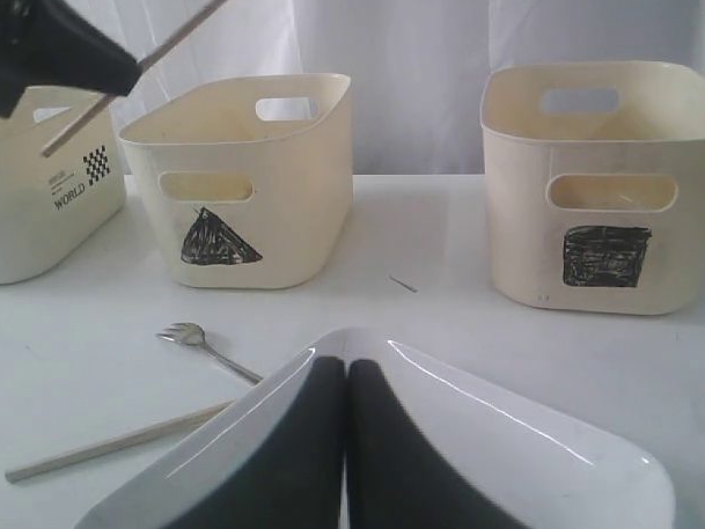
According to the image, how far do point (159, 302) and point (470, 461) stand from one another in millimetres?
340

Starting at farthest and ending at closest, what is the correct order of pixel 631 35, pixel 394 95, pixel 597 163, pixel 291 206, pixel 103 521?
pixel 394 95 → pixel 631 35 → pixel 291 206 → pixel 597 163 → pixel 103 521

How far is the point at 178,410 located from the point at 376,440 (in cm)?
36.1

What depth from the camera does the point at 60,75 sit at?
0.928ft

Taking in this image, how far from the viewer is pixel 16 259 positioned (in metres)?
0.59

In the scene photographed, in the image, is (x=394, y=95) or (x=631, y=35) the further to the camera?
(x=394, y=95)

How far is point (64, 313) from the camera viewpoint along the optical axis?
1.817 ft

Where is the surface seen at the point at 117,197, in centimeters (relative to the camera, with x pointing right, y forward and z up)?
(-30.7, 74.4, 8.8)

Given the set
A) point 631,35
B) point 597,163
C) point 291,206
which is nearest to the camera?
point 597,163

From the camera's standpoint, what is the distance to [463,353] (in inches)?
17.46

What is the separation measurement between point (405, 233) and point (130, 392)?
32.4 centimetres

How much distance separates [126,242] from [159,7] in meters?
0.35

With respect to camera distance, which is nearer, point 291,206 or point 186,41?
point 291,206

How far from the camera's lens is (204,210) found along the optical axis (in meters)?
0.50

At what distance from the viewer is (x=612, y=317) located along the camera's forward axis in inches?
18.39

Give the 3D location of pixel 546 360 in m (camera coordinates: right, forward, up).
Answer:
(0.144, 0.430, -0.071)

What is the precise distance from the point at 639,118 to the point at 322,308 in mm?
379

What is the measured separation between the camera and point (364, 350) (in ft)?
1.42

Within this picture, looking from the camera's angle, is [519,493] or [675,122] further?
[675,122]

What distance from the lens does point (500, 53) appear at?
2.314ft

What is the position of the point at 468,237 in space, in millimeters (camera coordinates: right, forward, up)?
(122, 603, 28)

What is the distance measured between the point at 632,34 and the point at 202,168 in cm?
52.1

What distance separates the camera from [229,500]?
71 mm
